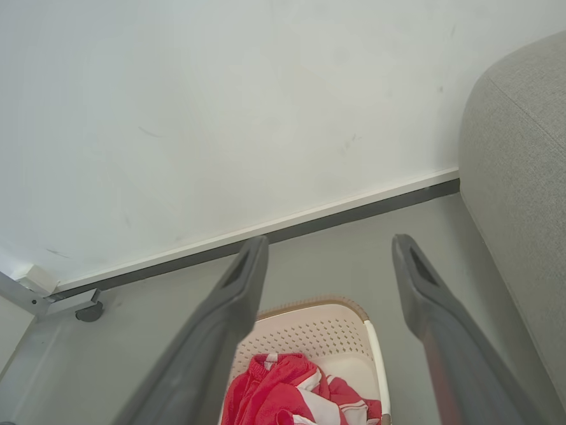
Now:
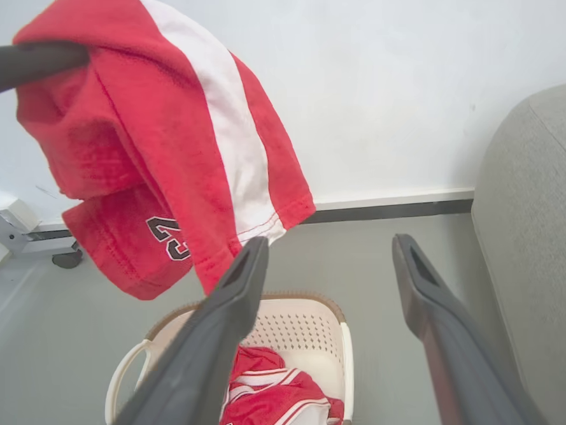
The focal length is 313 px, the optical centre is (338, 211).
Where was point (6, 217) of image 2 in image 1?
[26, 284]
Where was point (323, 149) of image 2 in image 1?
[307, 159]
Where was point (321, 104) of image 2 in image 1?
[295, 118]
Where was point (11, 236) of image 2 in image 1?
[34, 301]
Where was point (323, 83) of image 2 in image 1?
[292, 97]
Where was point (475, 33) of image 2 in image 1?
[425, 18]
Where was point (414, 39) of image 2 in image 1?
[368, 37]
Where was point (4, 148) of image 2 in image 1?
[11, 220]
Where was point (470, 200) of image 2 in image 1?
[457, 179]
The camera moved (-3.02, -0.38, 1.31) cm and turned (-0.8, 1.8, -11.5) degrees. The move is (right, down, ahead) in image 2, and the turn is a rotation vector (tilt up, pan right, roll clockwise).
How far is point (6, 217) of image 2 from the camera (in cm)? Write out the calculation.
In image 1: (26, 284)
Lens distortion: too large to triangulate
Depth by eye ≈ 74.8 cm
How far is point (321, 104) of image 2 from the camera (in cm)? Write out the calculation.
In image 1: (295, 118)
Lens distortion: small
With the camera's turn undone = (295, 118) rotated by (0.8, -1.8, 11.5) degrees = (305, 105)
Shift in x = 305 − 321 = -16 px
Pixels from centre = 305 − 338 = -33 px
Depth = (focal length × move right − pixels from centre × move ahead) / shift = (313 × (-3.02) − (-33) × 1.31) / (-16) = (-945.26 − (-43.23)) / (-16) = -902.03 / (-16) = 56.4 cm
